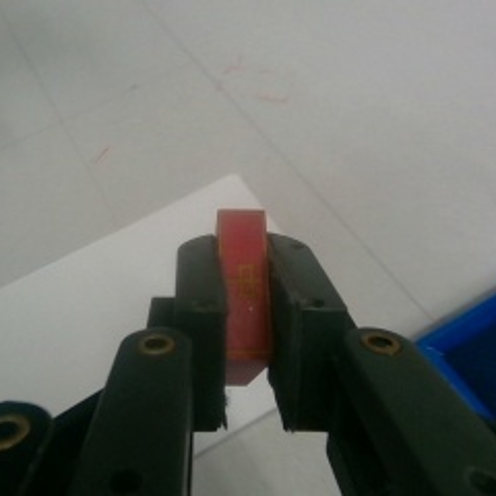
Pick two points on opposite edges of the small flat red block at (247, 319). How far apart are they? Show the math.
True span ≈ 4.0 cm
Endpoints: (240, 210), (251, 381)
Span in pixels = √((251 − 240)² + (381 − 210)²) = 171 px
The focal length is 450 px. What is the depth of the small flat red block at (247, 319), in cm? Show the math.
Distance from the camera = focal length × true span ÷ span in pixels = 450 × 4.0 ÷ 171 = 10.5 cm
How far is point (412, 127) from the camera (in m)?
0.234
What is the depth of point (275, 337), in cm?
8.7
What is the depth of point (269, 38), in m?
0.285
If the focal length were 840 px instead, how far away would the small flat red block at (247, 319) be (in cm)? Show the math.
Distance from the camera = focal length × true span ÷ span in pixels = 840 × 4.0 ÷ 171 = 19.6 cm
